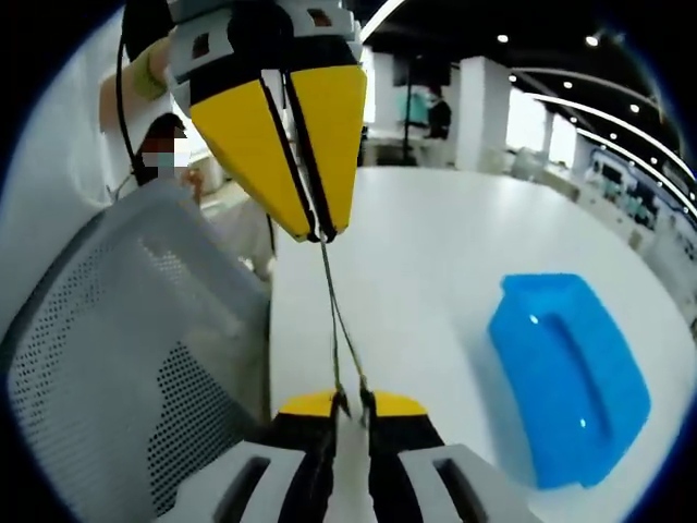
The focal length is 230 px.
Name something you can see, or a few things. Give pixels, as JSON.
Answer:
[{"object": "tweezers", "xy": [331, 293]}]

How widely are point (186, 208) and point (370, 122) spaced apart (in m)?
4.26

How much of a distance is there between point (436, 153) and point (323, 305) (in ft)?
7.36

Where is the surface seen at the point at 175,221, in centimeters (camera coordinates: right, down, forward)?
(-13.9, -4.5, 14.0)

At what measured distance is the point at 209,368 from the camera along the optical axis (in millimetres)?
144

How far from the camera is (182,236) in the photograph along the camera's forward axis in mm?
147

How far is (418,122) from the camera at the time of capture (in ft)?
4.72

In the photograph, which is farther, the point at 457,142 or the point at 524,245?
the point at 457,142

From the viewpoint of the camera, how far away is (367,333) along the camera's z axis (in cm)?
18.2

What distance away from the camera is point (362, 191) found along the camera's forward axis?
0.45m

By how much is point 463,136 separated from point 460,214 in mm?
4043

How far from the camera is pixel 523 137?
2996 millimetres

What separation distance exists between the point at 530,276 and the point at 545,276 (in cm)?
2.1

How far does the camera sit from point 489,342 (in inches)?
6.60

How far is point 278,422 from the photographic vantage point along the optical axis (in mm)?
69

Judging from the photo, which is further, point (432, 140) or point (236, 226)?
point (432, 140)

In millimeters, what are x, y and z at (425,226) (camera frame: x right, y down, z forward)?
(110, -79, 329)

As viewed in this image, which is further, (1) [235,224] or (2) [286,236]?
(1) [235,224]
